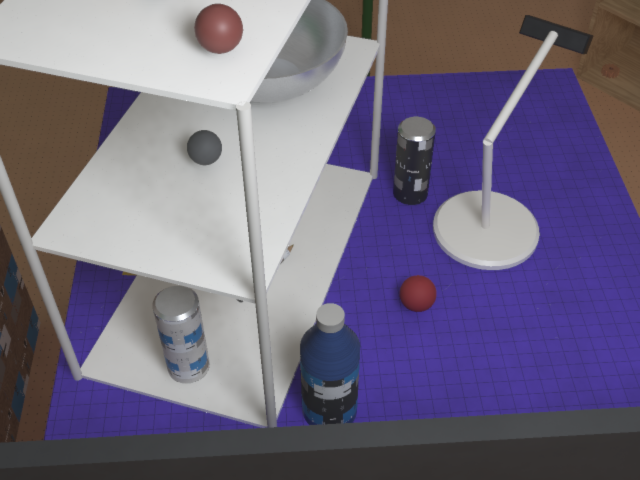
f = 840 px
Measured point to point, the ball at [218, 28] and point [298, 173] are 12 in apart.
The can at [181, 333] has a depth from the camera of 38 in.
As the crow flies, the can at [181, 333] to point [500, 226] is 20 in.
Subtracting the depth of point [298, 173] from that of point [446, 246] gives 9 in.
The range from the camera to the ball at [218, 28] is 26 in.
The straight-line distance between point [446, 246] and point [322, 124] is 11 in.
